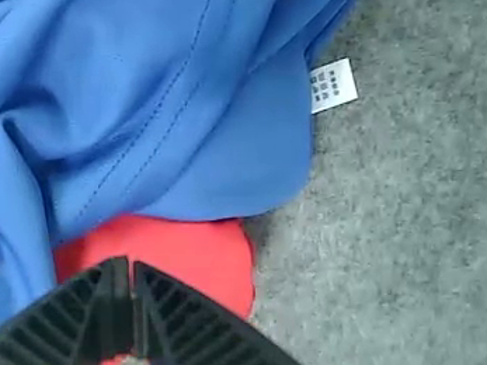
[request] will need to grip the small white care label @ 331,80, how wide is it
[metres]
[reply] roughly 0.013m
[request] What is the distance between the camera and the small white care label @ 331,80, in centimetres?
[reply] roughly 20.6cm
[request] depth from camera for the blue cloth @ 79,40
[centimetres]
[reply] roughly 17.7cm
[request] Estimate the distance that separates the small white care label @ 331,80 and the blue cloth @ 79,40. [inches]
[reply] roughly 3.3in
